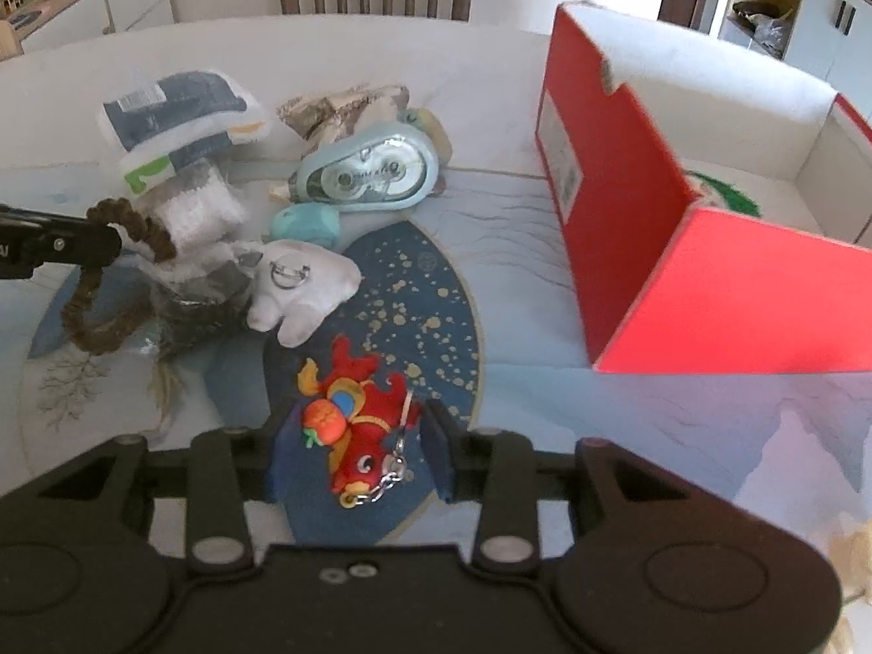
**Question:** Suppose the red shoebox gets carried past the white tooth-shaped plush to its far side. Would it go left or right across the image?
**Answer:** left

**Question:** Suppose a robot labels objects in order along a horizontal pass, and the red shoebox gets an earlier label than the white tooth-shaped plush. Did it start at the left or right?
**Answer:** right

